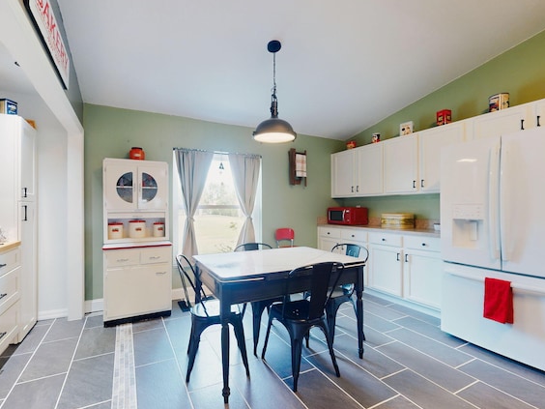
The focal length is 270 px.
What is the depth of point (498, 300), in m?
2.182
